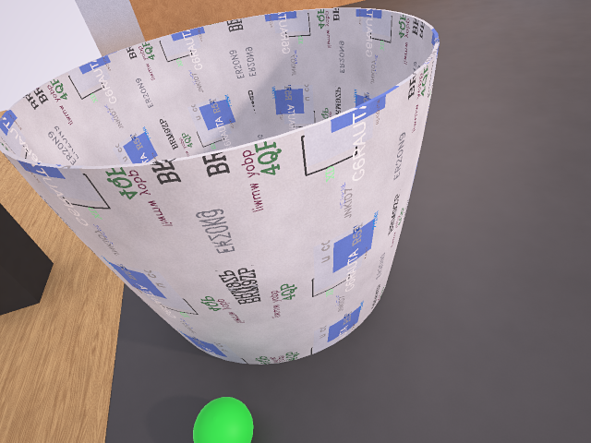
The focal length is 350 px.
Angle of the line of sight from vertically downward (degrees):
50 deg
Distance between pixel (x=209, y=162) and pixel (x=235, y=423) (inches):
6.2 inches
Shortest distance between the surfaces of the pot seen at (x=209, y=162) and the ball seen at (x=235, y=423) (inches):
1.2 inches
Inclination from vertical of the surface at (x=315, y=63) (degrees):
5 deg
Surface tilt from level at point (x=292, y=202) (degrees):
85 deg
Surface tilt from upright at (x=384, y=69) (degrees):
5 deg
